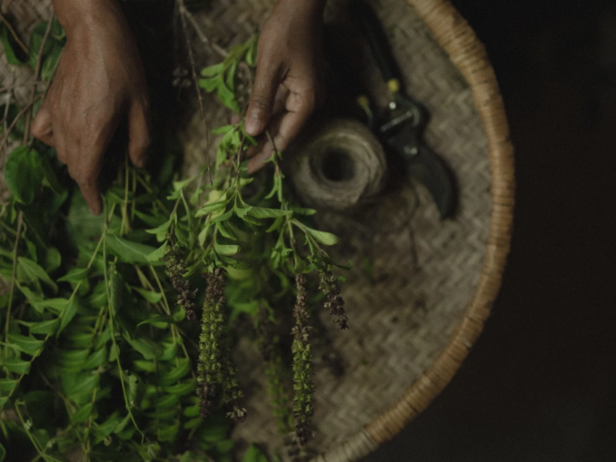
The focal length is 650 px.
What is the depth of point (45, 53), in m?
0.563
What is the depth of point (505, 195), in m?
0.552
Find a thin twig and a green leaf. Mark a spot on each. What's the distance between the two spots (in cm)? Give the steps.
Thin twig: at (14, 271), depth ≈ 54.0 cm
Green leaf: at (23, 173), depth ≈ 53.5 cm
Difference in the image plane ≈ 8.1 cm
Depth difference = 54.0 − 53.5 = 0.5 cm
Total distance = √(difference in the image plane² + depth difference²) = √(8.1² + 0.5²) = 8.1 cm
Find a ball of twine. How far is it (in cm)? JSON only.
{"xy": [338, 165], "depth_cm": 61.7}
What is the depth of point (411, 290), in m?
0.614
